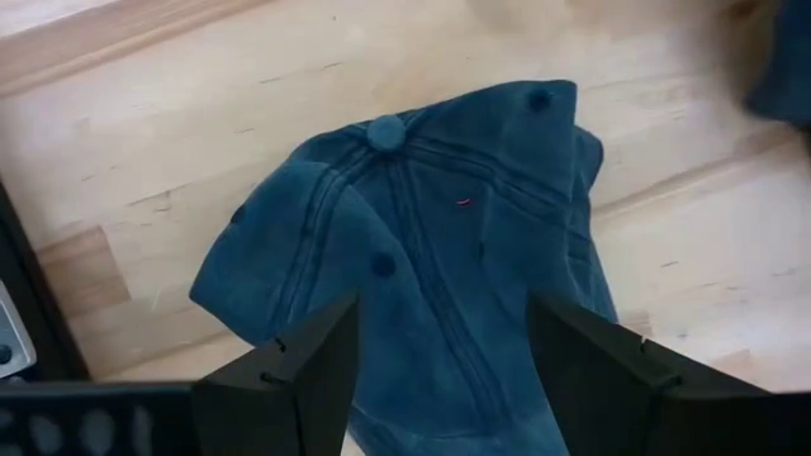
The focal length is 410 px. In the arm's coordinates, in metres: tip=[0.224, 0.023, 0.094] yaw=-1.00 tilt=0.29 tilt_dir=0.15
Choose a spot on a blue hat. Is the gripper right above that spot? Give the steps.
Blue hat: pixel (421, 209)
Going straight down, the gripper lands at: (411, 258)
Offset right in the image ≈ 0.005 m
Offset up in the image ≈ 0.021 m
Image right, in the arm's axes = (cos(yaw), sin(yaw)) = (cos(-1.00), sin(-1.00)) = (0.540, -0.841)
Image up, in the arm's axes = (-sin(yaw), cos(yaw)) = (0.841, 0.540)
Move = offset right × image right + offset up × image up = 0.005 × (0.540, -0.841) + 0.021 × (0.841, 0.540) = (0.020, 0.007) m
Goal = tip + move = (0.224, 0.023) + (0.020, 0.007) = (0.244, 0.030) m
Length of the move = √(0.020² + 0.007²) = 0.021 m
Lined up (within 0.02 m)? 0.021 ≥ 0.02, so no
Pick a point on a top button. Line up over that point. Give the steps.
Top button: pixel (387, 127)
Going straight down, the gripper lands at: (411, 258)
Offset right in the image ≈ -0.010 m
Offset up in the image ≈ 0.060 m
Image right, in the arm's axes = (cos(yaw), sin(yaw)) = (cos(-1.00), sin(-1.00)) = (0.540, -0.841)
Image up, in the arm's axes = (-sin(yaw), cos(yaw)) = (0.841, 0.540)
Move = offset right × image right + offset up × image up = -0.010 × (0.540, -0.841) + 0.060 × (0.841, 0.540) = (0.045, 0.041) m
Goal = tip + move = (0.224, 0.023) + (0.045, 0.041) = (0.269, 0.064) m
Length of the move = √(0.045² + 0.041²) = 0.061 m
Already lined up (within 0.02 m)? 0.061 ≥ 0.02, so no
